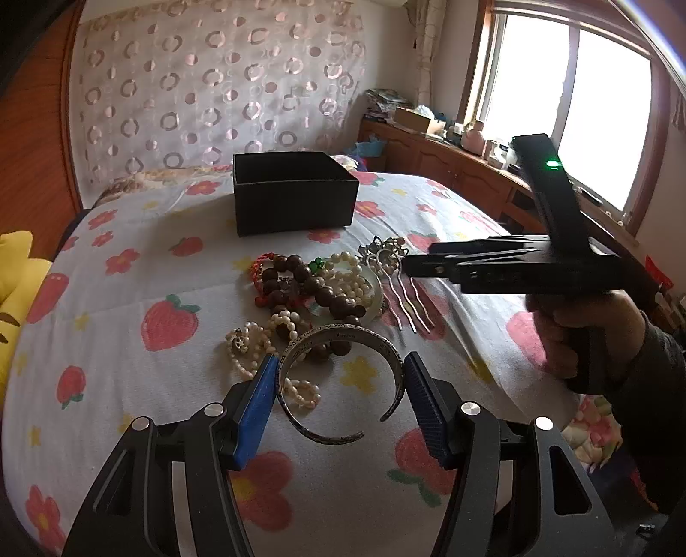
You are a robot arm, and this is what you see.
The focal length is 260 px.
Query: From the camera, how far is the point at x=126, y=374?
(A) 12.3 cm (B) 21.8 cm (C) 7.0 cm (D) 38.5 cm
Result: A
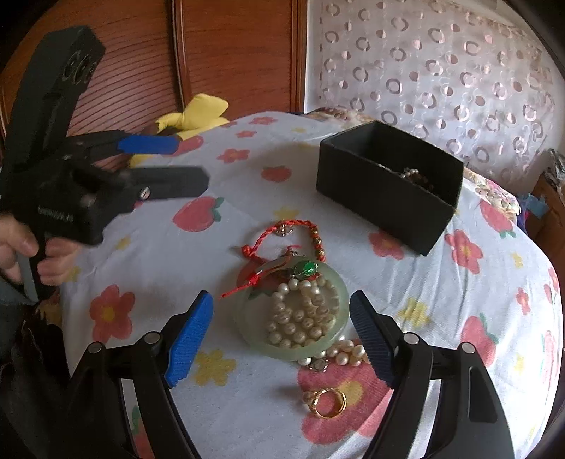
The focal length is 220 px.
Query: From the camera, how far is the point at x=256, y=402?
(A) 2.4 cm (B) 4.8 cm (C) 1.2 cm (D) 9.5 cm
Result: D
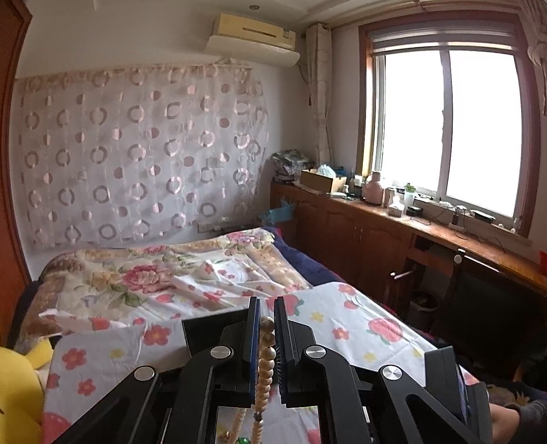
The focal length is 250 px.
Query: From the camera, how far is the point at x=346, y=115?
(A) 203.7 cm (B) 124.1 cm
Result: A
